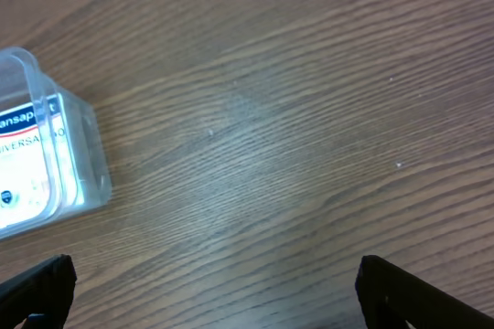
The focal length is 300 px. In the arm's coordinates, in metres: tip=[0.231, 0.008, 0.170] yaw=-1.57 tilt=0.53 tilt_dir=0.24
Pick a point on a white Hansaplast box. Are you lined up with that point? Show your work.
White Hansaplast box: pixel (21, 156)
Where the gripper would land: (239, 217)
Offset right in the picture: about -0.193 m
Offset up in the picture: about 0.053 m
Picture right, in the arm's axes = (cos(yaw), sin(yaw)) = (cos(-1.57), sin(-1.57)) = (0.001, -1.000)
Picture up, in the arm's axes = (-sin(yaw), cos(yaw)) = (1.000, 0.001)
Move = offset right * picture right + offset up * picture up = -0.193 * (0.001, -1.000) + 0.053 * (1.000, 0.001) = (0.053, 0.193) m
Target = tip + move = (0.231, 0.008) + (0.053, 0.193) = (0.284, 0.201) m
Distance to move = sqrt(0.053^2 + 0.193^2) = 0.200 m
Lined up (within 0.02 m)? 0.200 >= 0.02, so no
